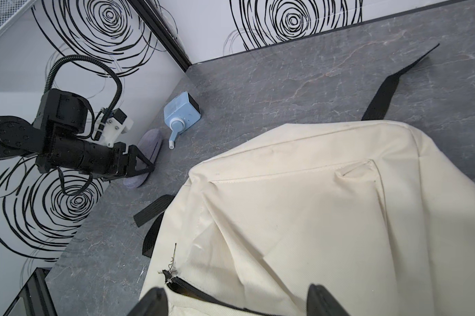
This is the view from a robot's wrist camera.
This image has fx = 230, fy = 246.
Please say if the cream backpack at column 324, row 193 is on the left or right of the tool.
Easy: right.
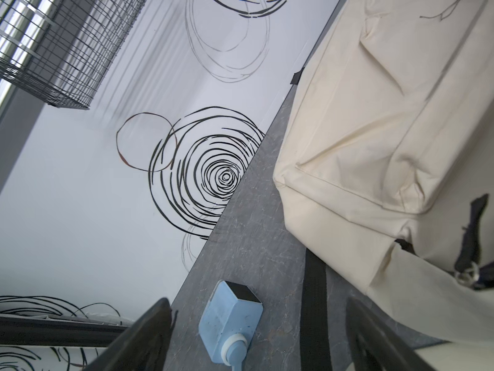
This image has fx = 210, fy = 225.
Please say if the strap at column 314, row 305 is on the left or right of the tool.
Easy: right.
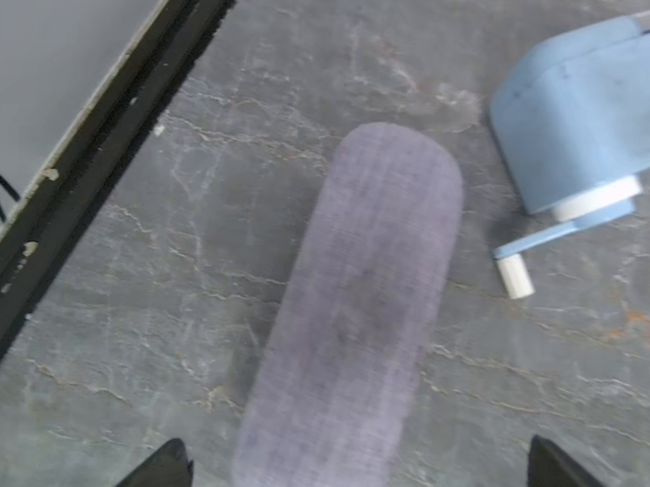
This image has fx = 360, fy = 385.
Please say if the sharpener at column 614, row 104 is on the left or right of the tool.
Easy: right.
